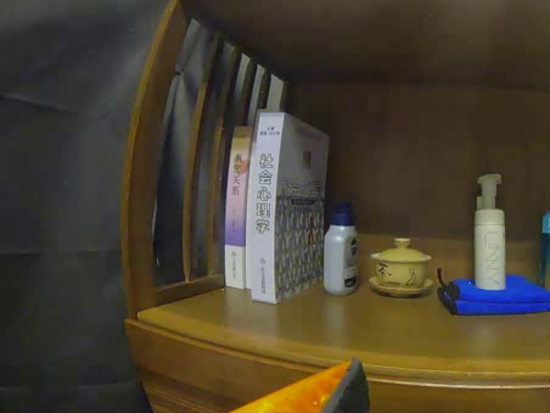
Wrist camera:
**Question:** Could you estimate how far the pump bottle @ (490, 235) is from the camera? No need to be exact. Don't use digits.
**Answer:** four hundred seventy-eight millimetres

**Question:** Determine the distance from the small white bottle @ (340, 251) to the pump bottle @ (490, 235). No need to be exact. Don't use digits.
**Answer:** two hundred eleven millimetres

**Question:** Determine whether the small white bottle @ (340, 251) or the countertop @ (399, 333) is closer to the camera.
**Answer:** the countertop

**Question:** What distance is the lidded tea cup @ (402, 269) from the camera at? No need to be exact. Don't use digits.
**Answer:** five hundred nineteen millimetres

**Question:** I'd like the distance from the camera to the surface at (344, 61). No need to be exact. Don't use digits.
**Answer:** five hundred eighty-seven millimetres

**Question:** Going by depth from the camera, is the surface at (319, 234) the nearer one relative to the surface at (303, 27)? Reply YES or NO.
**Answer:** NO

